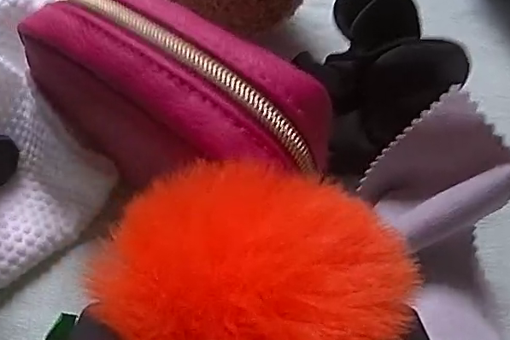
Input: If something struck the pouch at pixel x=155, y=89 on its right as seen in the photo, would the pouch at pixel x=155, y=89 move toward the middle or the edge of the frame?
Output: the edge
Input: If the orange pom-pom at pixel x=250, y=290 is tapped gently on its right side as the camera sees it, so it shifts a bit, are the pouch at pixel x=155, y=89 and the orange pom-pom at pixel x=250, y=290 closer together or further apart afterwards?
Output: closer together
